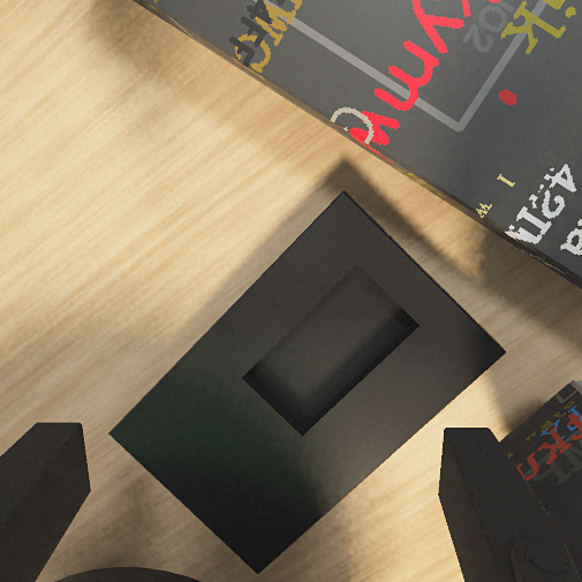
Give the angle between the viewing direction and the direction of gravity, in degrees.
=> 13
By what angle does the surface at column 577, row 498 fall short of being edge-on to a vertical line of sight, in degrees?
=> 24
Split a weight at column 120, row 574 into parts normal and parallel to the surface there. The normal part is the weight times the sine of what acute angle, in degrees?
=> 20
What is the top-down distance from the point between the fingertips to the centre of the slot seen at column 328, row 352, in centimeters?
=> 1
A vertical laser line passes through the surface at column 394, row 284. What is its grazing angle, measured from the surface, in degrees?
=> 90
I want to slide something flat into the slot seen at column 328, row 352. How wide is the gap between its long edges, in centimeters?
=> 2
